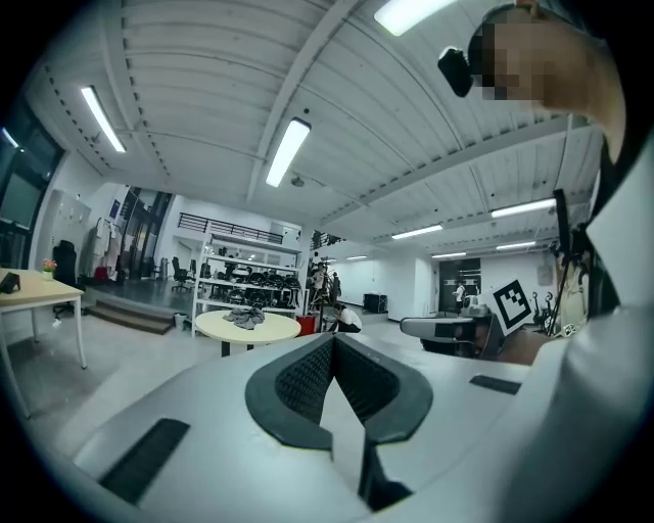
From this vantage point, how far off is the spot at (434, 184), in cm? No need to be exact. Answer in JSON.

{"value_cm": 208}

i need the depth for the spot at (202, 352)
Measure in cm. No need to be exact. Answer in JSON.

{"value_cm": 162}

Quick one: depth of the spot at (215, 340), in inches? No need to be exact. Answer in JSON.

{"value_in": 83}

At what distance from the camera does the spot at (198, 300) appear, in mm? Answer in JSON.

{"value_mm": 2113}

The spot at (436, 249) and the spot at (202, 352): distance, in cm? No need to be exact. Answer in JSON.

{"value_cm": 686}

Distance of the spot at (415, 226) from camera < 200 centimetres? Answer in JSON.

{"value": false}

